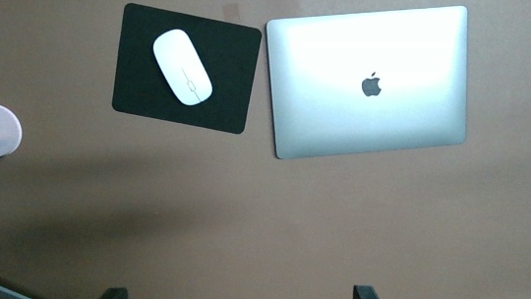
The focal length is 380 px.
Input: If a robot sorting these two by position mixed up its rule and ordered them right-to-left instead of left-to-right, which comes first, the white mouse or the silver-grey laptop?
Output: the silver-grey laptop
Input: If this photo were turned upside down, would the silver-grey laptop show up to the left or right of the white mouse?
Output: left
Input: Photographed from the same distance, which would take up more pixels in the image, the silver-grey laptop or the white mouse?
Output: the silver-grey laptop
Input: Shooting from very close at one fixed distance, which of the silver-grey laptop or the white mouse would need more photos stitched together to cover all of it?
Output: the silver-grey laptop
